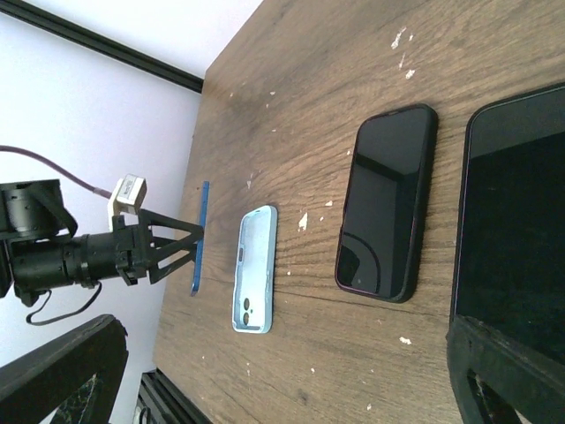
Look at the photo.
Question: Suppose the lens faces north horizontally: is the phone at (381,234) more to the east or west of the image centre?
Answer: East

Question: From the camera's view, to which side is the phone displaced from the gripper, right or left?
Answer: Right

